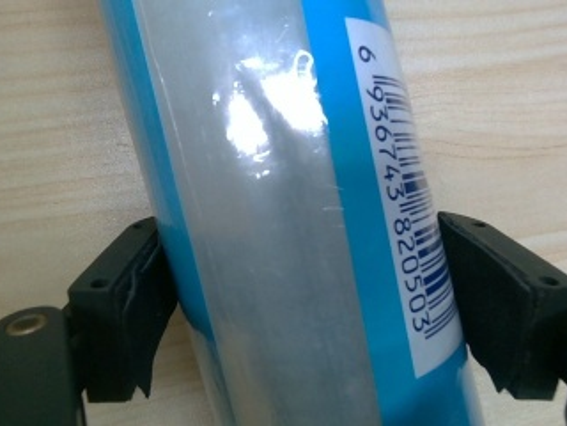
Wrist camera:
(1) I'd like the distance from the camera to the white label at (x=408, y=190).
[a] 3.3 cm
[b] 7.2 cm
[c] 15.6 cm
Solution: [b]
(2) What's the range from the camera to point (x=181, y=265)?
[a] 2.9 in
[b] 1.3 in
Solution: [a]
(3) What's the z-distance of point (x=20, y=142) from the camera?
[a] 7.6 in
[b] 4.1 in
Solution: [b]
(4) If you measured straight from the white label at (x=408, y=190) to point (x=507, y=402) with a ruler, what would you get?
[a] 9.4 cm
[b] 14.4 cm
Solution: [a]
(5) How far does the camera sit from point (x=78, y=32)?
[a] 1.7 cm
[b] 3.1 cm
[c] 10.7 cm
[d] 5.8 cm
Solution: [c]
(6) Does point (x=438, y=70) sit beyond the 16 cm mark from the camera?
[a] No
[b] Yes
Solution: [a]
